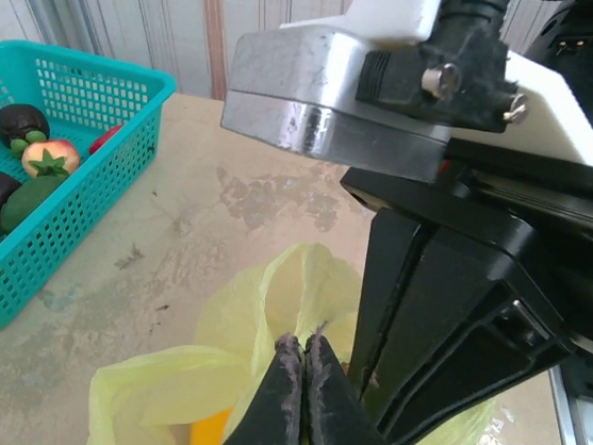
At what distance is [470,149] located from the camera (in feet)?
0.38

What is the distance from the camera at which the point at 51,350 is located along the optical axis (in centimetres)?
37.6

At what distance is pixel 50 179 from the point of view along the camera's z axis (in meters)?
0.43

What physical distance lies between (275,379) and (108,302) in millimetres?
385

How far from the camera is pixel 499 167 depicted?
0.11 metres

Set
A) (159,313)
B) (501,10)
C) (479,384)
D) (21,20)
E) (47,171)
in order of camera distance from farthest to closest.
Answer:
1. (21,20)
2. (47,171)
3. (159,313)
4. (479,384)
5. (501,10)

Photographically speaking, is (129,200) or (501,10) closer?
(501,10)

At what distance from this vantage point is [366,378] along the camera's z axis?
0.12 m

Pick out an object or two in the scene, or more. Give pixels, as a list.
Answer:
- bag [280, 295]

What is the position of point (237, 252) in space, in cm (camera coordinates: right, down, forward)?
(-6.5, 3.3, 46.1)

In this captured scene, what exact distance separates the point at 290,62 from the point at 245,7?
0.60 m

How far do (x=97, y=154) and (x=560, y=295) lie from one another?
399mm

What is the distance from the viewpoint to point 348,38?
71 mm

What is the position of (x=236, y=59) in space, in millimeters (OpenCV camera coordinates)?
(-14, -39, 98)

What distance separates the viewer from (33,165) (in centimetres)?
47.0

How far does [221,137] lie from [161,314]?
11.13 inches

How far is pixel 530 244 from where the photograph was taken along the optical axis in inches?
3.93

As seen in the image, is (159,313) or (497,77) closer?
(497,77)
